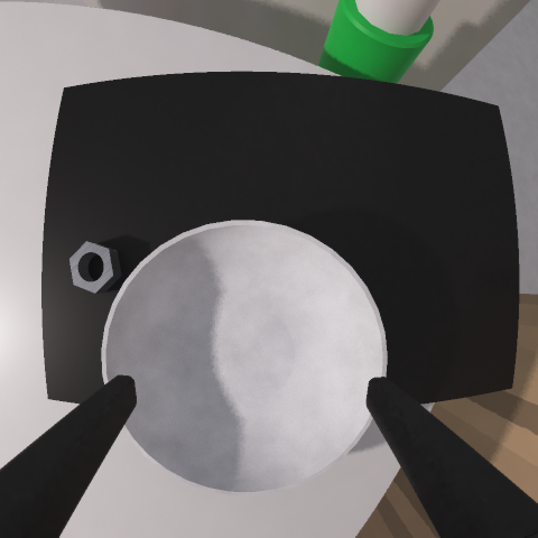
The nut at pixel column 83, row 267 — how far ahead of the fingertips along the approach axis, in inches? approximately 4.8in
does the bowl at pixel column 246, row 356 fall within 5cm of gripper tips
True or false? false
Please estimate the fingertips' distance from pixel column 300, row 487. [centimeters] approximately 18.1cm
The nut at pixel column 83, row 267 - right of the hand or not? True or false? false
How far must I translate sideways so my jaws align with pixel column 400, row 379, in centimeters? right 11.3cm
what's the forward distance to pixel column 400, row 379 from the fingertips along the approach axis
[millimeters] approximately 118mm
